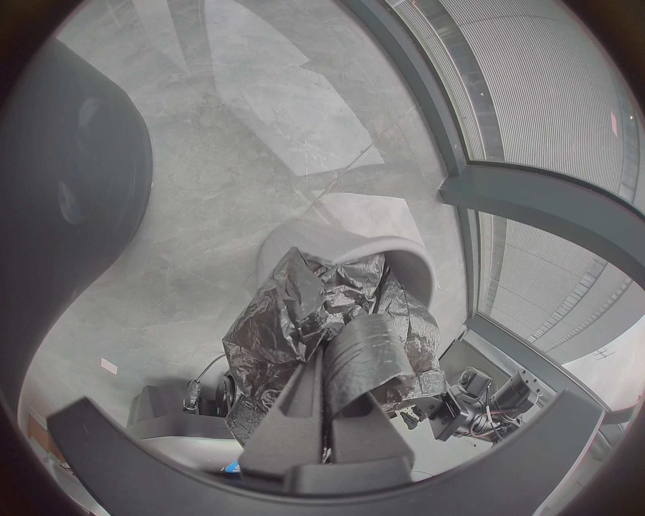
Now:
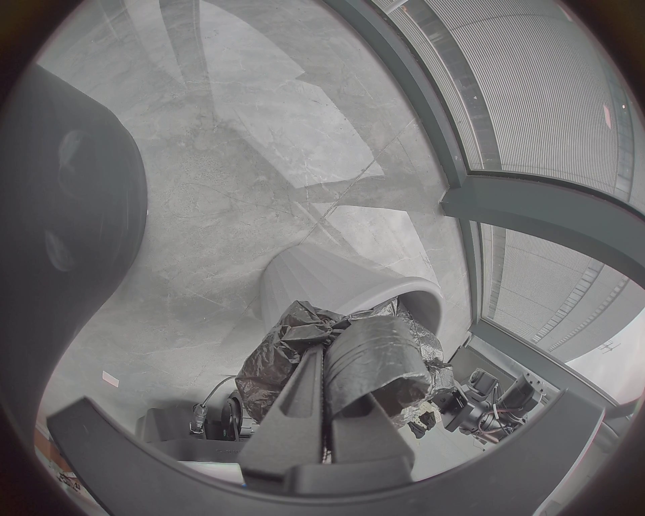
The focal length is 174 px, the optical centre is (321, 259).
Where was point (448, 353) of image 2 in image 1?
[442, 346]
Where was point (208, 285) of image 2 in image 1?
[207, 257]
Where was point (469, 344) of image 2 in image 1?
[464, 338]
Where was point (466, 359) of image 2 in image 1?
[460, 354]
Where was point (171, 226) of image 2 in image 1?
[174, 198]
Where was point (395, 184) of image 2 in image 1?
[393, 168]
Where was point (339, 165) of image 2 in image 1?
[338, 145]
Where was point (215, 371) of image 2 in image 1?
[211, 347]
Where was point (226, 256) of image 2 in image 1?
[225, 229]
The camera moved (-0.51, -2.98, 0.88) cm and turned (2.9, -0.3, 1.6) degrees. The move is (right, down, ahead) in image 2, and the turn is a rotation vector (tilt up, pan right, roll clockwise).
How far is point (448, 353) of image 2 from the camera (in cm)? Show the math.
Match in image 1: (442, 346)
Lens distortion: too large to triangulate
Estimated depth ~ 120.9 cm
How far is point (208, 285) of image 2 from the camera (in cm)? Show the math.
Match in image 1: (207, 257)
Lens distortion: too large to triangulate
Estimated depth ~ 28.3 cm
